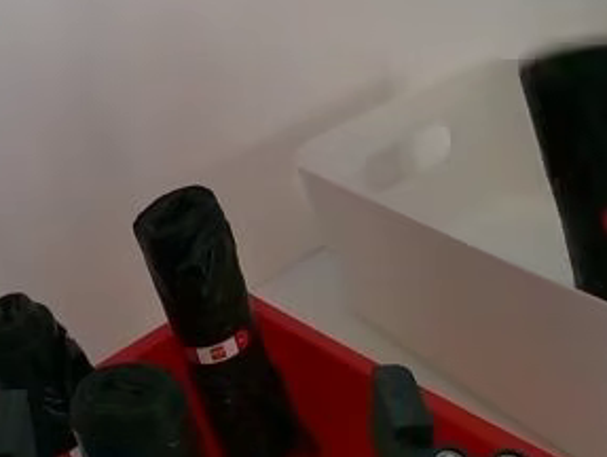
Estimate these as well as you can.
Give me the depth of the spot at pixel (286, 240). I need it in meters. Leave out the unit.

0.657

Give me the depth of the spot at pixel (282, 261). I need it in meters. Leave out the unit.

0.660

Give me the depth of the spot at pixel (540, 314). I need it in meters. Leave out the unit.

0.413

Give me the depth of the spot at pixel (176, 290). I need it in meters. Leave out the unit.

0.403

